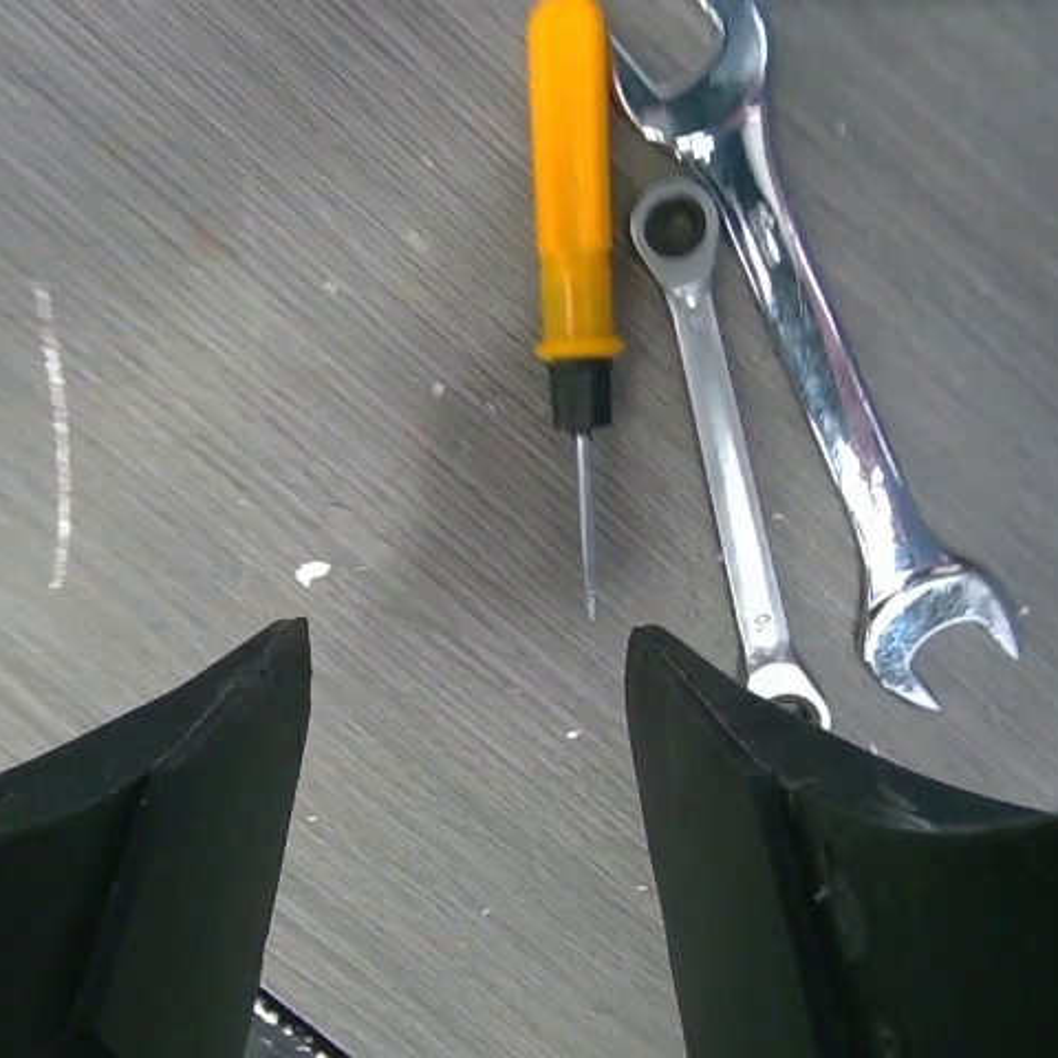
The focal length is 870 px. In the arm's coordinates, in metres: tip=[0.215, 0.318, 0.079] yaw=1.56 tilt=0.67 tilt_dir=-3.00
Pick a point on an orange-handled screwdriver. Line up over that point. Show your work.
Orange-handled screwdriver: at (569, 54)
Spot straight below the gripper: (500, 554)
Gap right in the image ~ 0.015 m
Gap up in the image ~ 0.108 m
Image right, in the arm's axes = (cos(yaw), sin(yaw)) = (cos(1.56), sin(1.56)) = (0.011, 1.000)
Image up, in the arm's axes = (-sin(yaw), cos(yaw)) = (-1.000, 0.011)
Move = gap right * image right + gap up * image up = 0.015 * (0.011, 1.000) + 0.108 * (-1.000, 0.011) = (-0.108, 0.016) m
New position = tip + move = (0.215, 0.318) + (-0.108, 0.016) = (0.107, 0.334) m
Length of the move = sqrt((-0.108)**2 + 0.016**2) = 0.109 m
Lined up already (within 0.02 m)? 0.109 >= 0.02, so no
